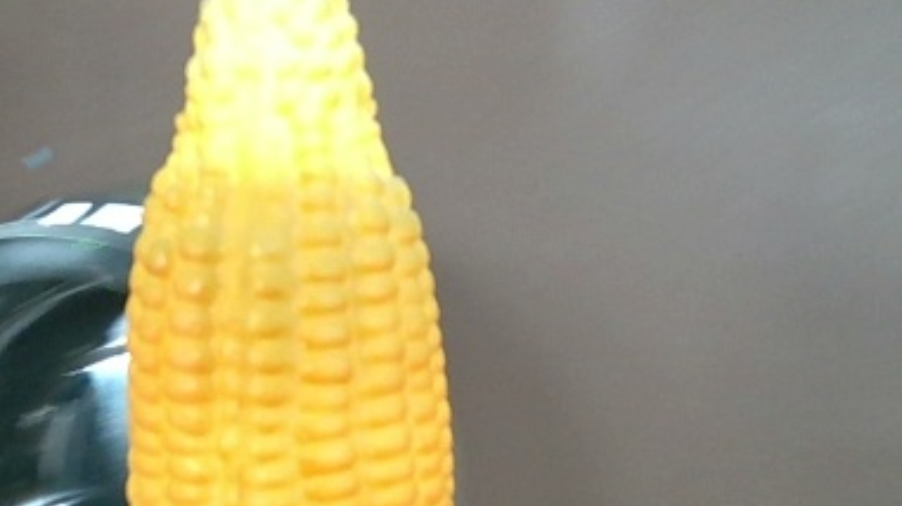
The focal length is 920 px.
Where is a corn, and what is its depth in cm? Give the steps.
Location: (290, 405)
Edge pixels: (131, 385), (443, 385)
Size in the image = 443 − 131 = 312 px
True size ≈ 4.2 cm
Distance from the camera = focal length × true size / size in the image = 920 × 4.2 / 312 = 12.4 cm
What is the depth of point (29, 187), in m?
0.424
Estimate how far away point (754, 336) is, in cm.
39.4
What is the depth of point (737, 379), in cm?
39.7
